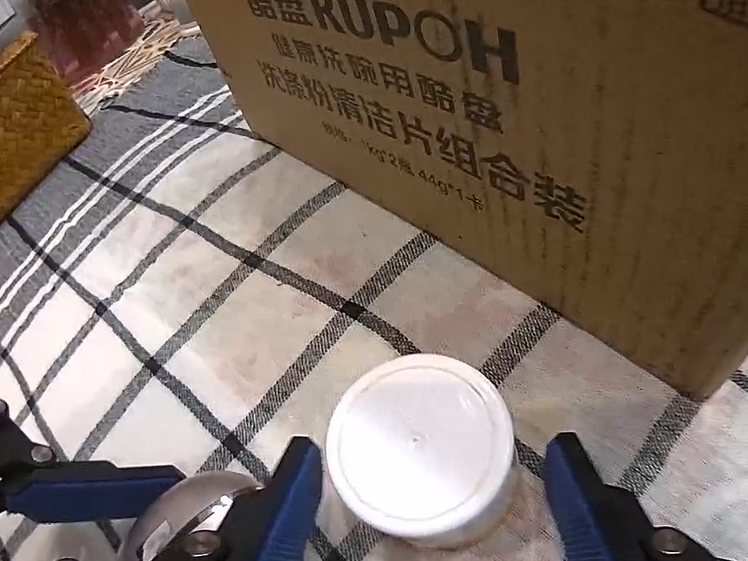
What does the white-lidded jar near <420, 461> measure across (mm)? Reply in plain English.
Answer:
41 millimeters
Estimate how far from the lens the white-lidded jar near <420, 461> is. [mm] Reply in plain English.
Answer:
It's 96 millimeters away.
